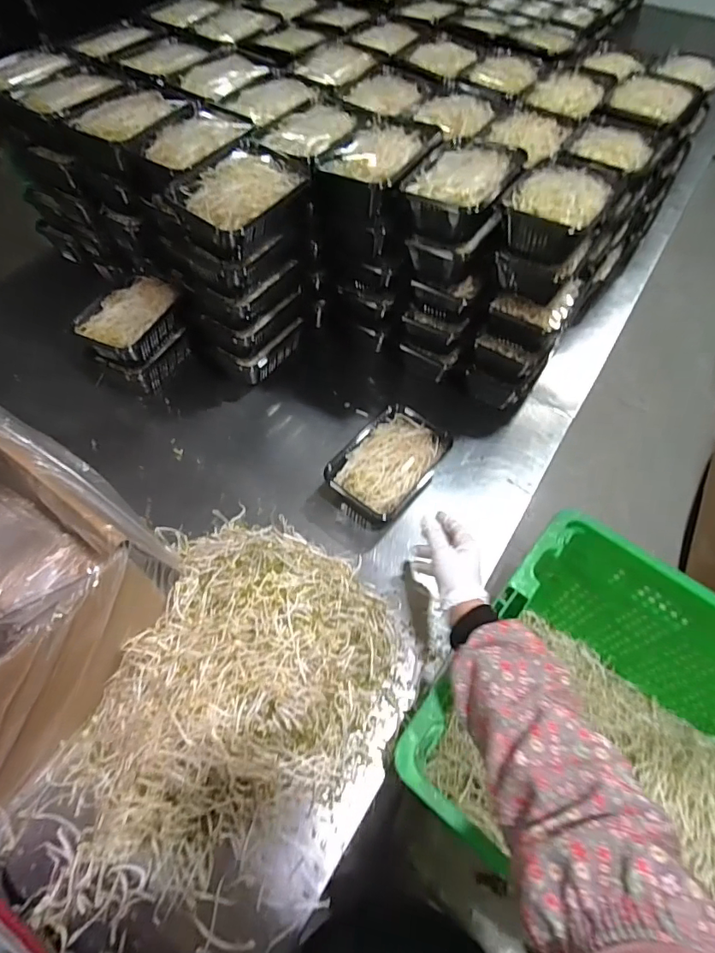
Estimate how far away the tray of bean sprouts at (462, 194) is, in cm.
69.0
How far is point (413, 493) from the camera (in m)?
0.711
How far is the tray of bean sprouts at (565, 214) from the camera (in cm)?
65.9
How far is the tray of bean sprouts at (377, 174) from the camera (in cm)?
70.7
